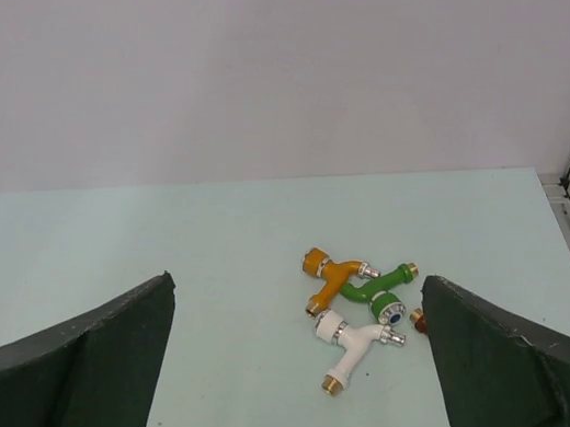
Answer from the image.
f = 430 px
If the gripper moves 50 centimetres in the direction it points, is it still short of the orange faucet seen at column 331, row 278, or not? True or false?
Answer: false
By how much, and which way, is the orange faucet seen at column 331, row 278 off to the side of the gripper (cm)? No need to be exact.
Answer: Should be 4 centimetres to the right.
